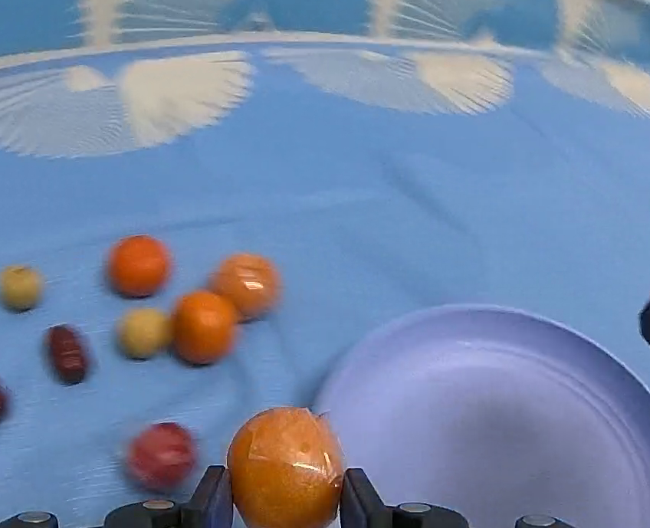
point (182, 206) range from camera - 39.0 cm
front-most of point (546, 173), point (33, 310) - point (33, 310)
point (305, 103) compared to point (104, 455), nearer - point (104, 455)
point (572, 414) distance from viewpoint - 29.0 cm
point (182, 206) / point (33, 310) distance - 12.9 cm
